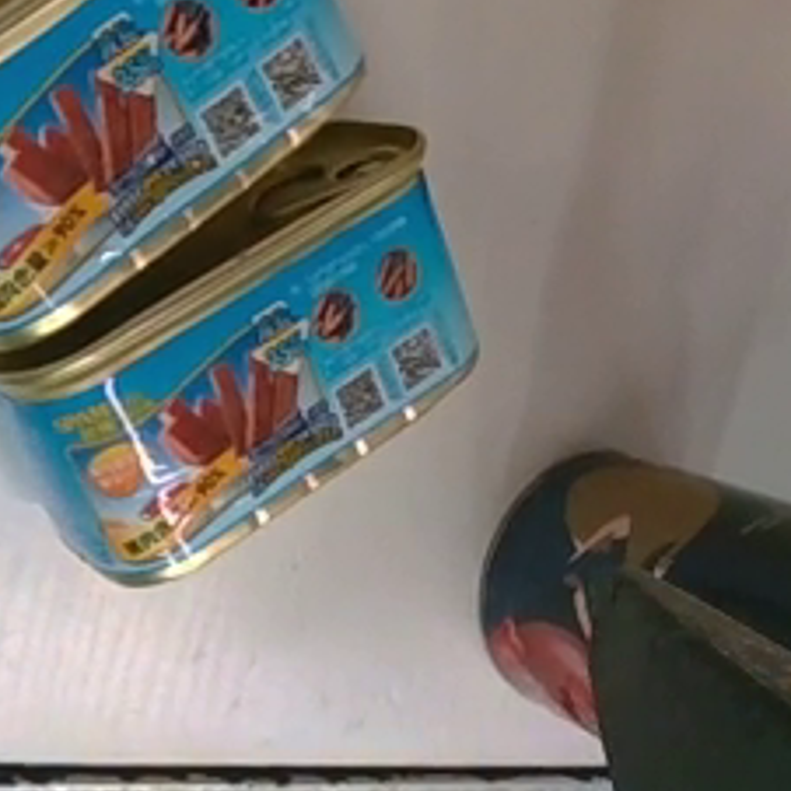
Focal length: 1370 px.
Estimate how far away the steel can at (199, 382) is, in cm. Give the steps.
Real size ≈ 9.2 cm
Endpoints: (41, 474), (441, 243)
Size in the image = √((441 - 41)² + (474 - 243)²) = 462 px
Depth = focal length × real size / size in the image = 1370 × 9.2 / 462 = 27.3 cm
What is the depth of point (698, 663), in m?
0.119
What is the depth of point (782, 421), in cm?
40.2
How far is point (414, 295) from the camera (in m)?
0.271
